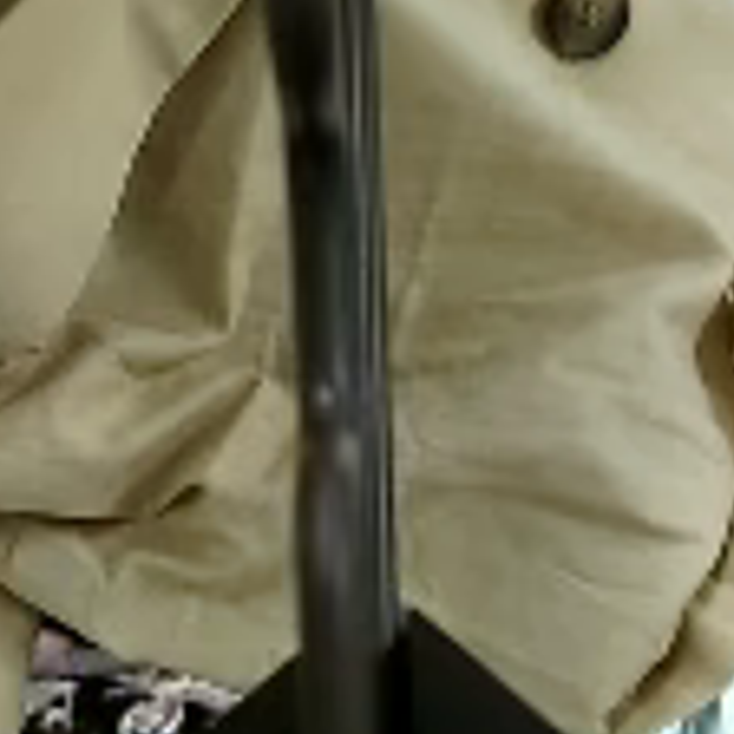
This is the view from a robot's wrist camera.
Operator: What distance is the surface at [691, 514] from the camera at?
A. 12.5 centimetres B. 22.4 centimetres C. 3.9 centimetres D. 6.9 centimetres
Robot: B.
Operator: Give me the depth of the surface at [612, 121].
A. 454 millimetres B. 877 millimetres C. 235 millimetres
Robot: C.
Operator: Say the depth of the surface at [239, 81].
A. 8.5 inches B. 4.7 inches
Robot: A.
